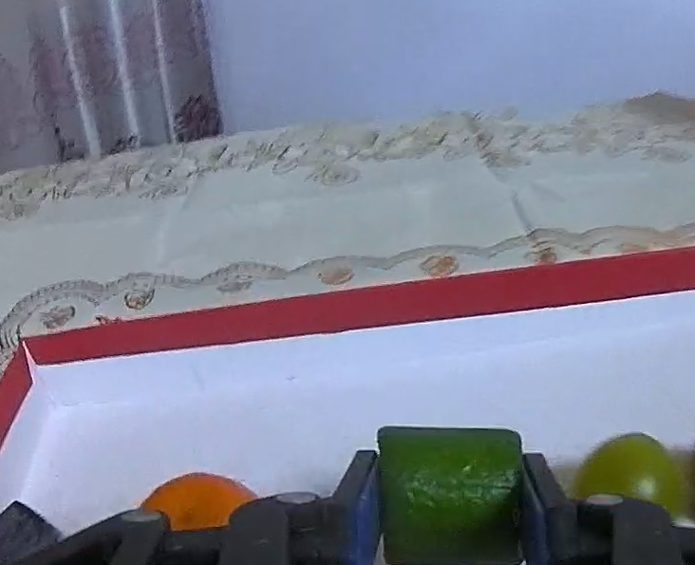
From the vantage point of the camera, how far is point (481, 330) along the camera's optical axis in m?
0.275

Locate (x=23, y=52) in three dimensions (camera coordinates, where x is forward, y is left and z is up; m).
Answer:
(0.894, 0.469, 0.321)

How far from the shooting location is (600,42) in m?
0.980

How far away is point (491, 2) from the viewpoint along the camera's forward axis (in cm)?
101.4

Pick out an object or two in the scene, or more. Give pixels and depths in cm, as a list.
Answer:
- red tray (377, 296): 27.2 cm
- green fruit chunk (449, 481): 13.2 cm

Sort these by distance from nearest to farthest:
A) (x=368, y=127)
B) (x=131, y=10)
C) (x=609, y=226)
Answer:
1. (x=609, y=226)
2. (x=368, y=127)
3. (x=131, y=10)

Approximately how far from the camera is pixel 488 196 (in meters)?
0.426

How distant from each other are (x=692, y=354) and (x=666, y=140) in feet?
0.943

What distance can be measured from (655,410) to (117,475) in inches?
7.80

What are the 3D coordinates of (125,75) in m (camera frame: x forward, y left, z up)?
(1.136, 0.387, 0.350)

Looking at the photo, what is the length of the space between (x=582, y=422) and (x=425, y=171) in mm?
261

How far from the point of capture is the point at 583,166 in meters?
0.455

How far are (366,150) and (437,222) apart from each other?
14.0 cm

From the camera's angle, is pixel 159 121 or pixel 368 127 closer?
pixel 368 127

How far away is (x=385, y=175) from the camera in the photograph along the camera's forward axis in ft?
1.536

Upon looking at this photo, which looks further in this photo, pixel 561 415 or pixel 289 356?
pixel 289 356

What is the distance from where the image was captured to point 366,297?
10.70 inches

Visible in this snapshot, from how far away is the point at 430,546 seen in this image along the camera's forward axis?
0.439 ft
